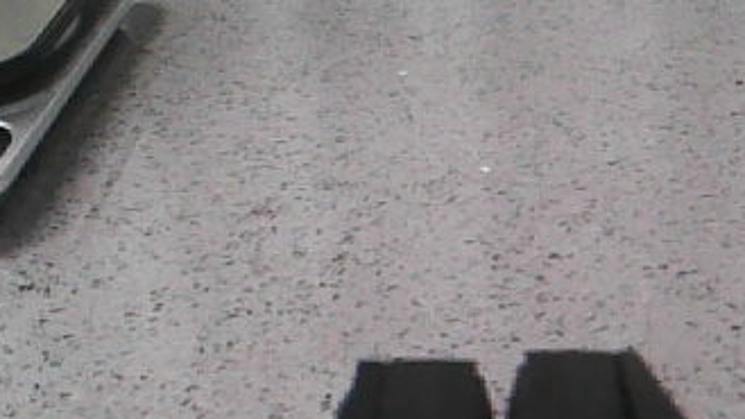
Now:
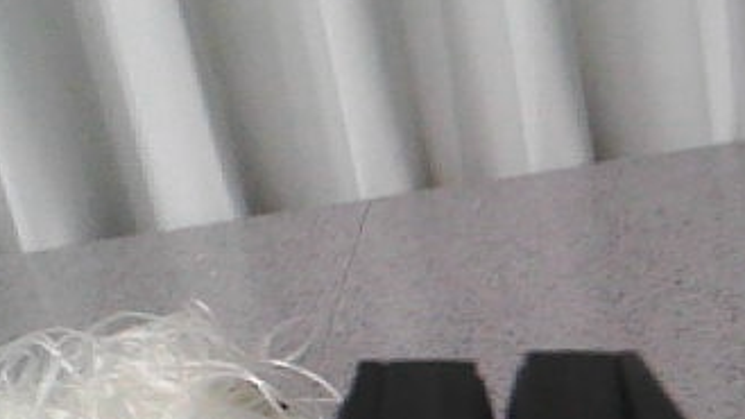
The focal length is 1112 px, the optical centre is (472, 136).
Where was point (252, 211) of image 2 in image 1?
out of view
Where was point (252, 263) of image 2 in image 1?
out of view
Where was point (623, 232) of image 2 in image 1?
out of view
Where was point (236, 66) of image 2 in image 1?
out of view
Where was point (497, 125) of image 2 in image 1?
out of view
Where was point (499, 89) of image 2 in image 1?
out of view
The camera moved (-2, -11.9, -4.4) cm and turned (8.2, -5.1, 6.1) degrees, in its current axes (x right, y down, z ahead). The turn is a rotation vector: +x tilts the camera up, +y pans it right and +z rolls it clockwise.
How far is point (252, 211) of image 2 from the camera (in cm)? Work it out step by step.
In image 1: out of view, so can't triangulate
Depth ≈ 88.2 cm
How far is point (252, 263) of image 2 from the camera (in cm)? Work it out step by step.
In image 1: out of view, so can't triangulate
Depth ≈ 75.7 cm
